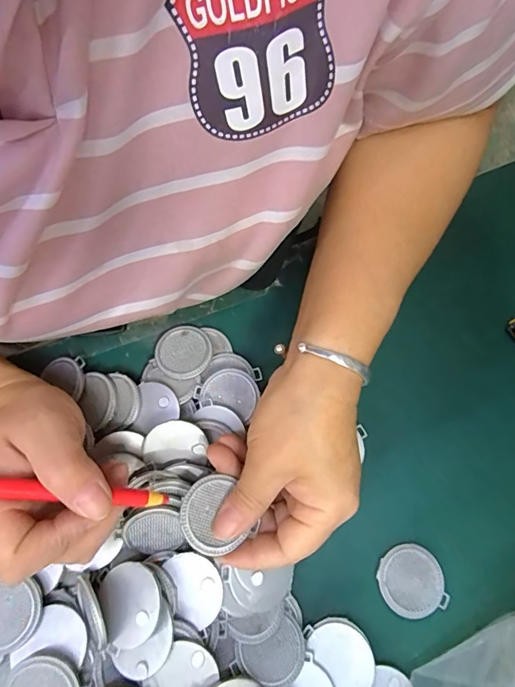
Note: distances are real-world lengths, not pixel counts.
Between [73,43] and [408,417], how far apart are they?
27.4 cm

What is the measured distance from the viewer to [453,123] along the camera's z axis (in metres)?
0.239

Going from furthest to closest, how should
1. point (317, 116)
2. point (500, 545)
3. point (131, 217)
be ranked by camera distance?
point (500, 545) → point (131, 217) → point (317, 116)

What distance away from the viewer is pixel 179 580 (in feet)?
0.815

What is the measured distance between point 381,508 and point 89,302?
0.742 feet

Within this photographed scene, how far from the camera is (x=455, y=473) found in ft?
0.960

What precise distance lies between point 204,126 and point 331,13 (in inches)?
2.36

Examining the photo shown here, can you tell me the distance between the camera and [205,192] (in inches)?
7.89

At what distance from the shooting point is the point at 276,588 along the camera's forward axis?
0.254 m

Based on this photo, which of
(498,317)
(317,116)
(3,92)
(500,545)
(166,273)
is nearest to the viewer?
(3,92)

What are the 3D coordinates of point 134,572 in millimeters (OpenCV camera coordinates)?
(-69, 128, 239)

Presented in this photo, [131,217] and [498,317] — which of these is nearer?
[131,217]

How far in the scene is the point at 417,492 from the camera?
28.9cm

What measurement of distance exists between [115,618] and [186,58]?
27.2 centimetres

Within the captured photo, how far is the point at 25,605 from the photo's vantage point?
24.1 cm

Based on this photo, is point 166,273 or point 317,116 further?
point 166,273

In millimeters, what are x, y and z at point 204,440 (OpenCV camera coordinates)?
(-33, 60, 266)

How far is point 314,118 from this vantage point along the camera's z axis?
180mm

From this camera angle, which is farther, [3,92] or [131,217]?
[131,217]

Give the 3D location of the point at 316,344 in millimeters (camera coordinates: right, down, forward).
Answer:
(31, 1, 224)

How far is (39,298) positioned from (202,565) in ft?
0.571

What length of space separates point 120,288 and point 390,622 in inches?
10.05

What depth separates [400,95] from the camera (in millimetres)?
218
